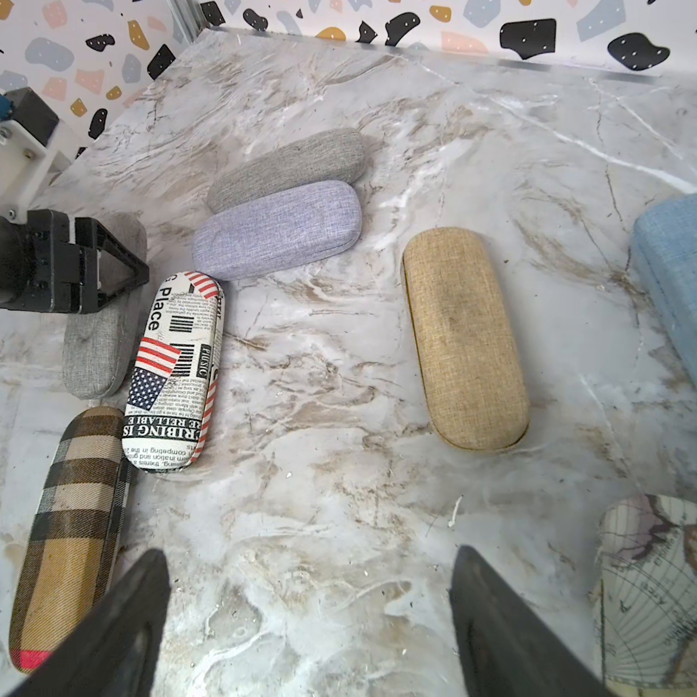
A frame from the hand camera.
I need the width of the newspaper-print case near x=176, y=374.
A: 0.065 m
B: 0.041 m

A

Which object has the greater depth, the brown plaid case near x=74, y=525 or the map-print case near x=676, y=597?
A: the map-print case
B: the brown plaid case

B

How far does the newspaper-print case near x=176, y=374 extend at its longest?
A: 0.289 m
B: 0.156 m

B

How far does the lilac case near x=280, y=230 lie from the point of view of this shot?
A: 0.341 m
B: 0.745 m

A

